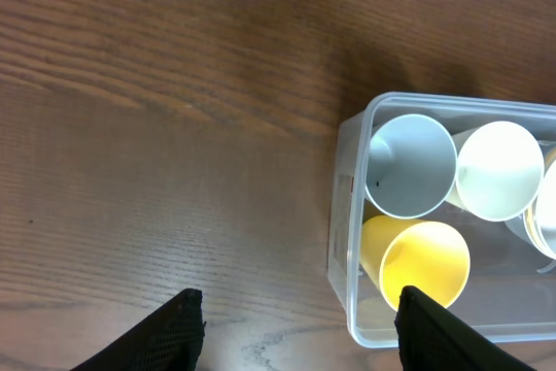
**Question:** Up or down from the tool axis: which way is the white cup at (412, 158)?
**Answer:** down

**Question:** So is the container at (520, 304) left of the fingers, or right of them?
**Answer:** right

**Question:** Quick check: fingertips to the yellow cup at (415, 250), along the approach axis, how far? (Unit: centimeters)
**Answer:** 17.5

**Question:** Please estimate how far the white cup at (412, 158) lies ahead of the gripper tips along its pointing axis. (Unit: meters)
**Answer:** 0.206

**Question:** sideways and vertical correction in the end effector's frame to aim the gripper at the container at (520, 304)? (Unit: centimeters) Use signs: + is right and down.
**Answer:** [24.5, 20.1]

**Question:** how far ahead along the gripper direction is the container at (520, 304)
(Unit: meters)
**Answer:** 0.194

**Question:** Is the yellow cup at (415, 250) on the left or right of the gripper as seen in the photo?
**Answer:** right

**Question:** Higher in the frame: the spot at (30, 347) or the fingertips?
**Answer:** the fingertips

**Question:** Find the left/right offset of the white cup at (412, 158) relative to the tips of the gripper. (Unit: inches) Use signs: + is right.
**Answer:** 4.1

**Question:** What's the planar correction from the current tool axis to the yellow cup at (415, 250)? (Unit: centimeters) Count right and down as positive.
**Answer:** [11.1, 11.4]

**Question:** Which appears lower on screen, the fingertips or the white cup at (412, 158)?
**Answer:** the fingertips

